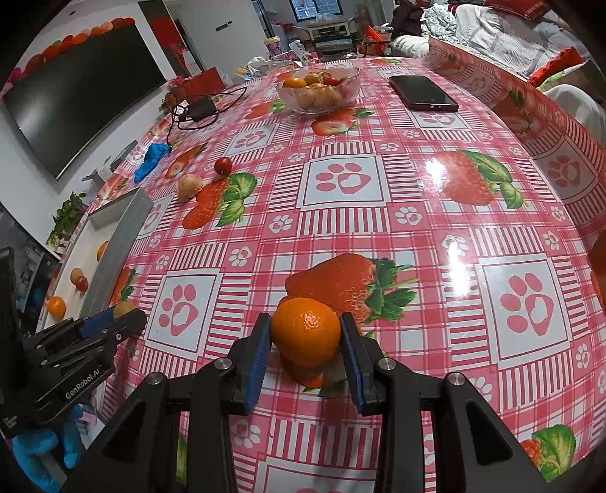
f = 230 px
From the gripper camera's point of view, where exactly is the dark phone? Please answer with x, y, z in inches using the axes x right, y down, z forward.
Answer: (6.6, -9.9, 10.0)
